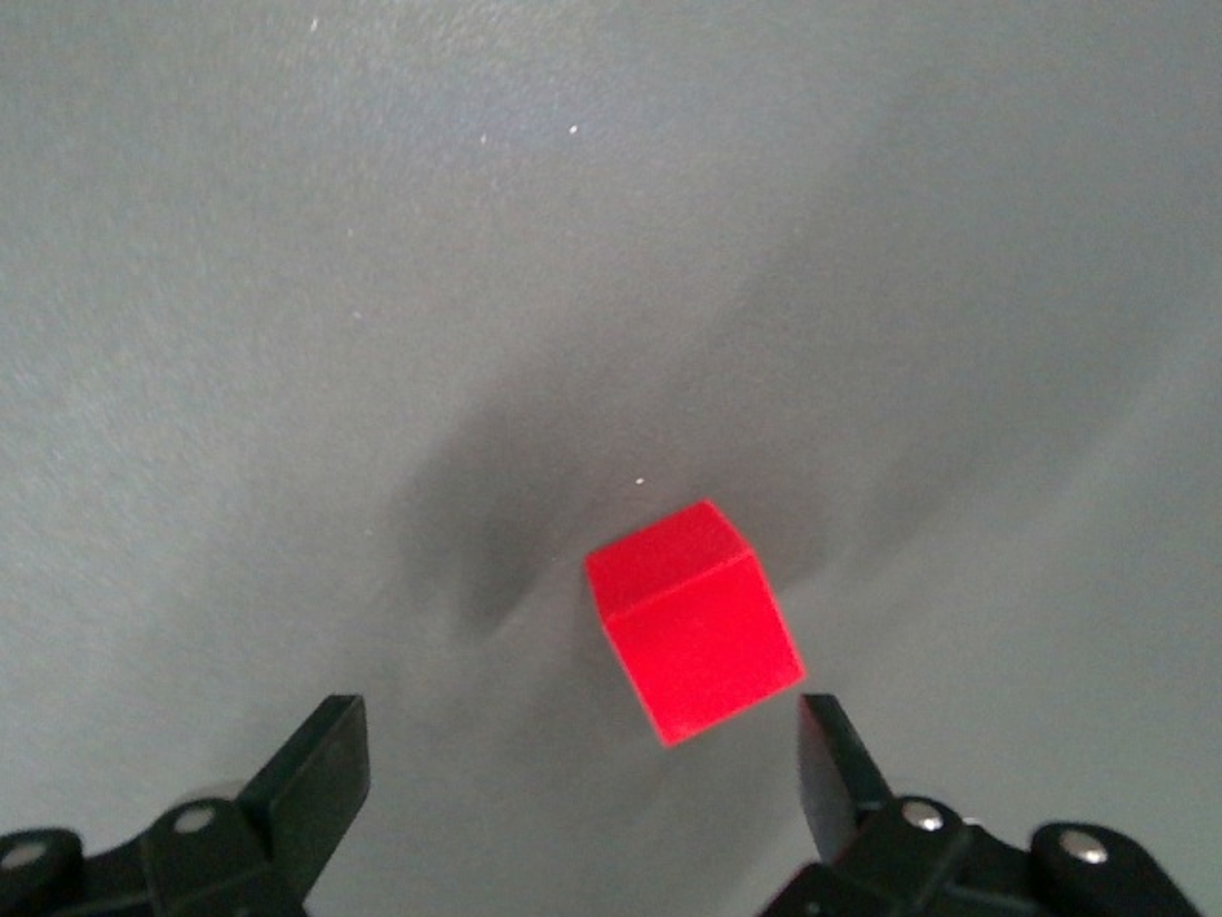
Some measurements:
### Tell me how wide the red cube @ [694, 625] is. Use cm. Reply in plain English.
The red cube @ [694, 625] is approximately 3 centimetres in width.

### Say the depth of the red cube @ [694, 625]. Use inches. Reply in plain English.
The range from the camera to the red cube @ [694, 625] is 6 inches.

